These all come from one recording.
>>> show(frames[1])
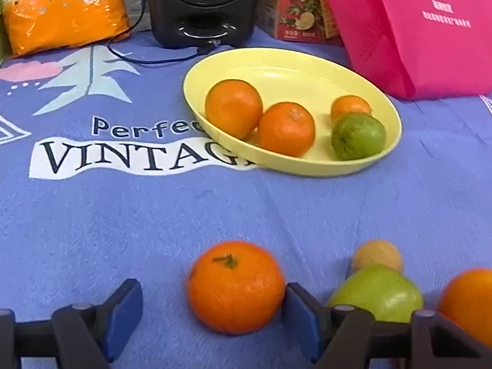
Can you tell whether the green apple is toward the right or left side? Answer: right
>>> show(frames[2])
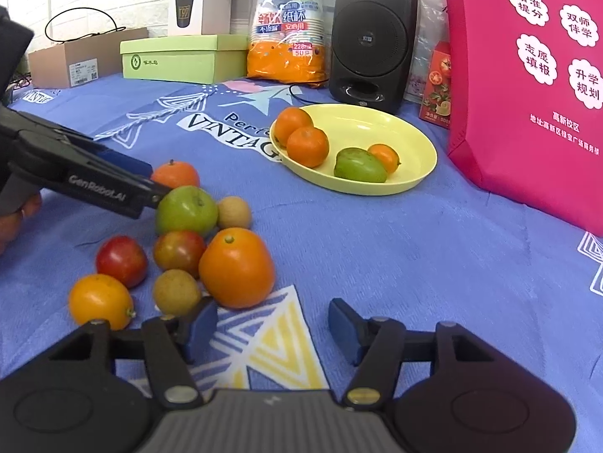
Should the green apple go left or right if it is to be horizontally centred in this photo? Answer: right
